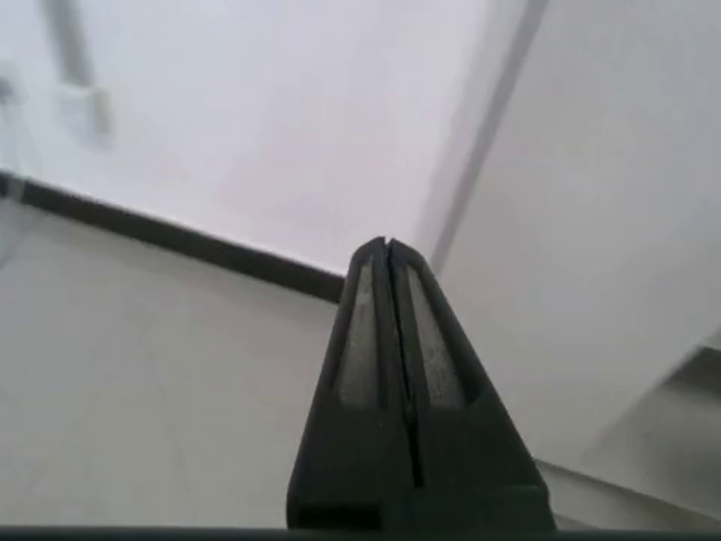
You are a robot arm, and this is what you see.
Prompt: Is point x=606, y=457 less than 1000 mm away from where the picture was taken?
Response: Yes.

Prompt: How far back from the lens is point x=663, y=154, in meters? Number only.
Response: 0.305

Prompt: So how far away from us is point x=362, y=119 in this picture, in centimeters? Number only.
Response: 59.2

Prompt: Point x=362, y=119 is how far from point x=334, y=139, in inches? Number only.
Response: 1.9

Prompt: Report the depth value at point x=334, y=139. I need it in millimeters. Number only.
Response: 617

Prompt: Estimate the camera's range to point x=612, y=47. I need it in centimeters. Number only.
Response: 27.2

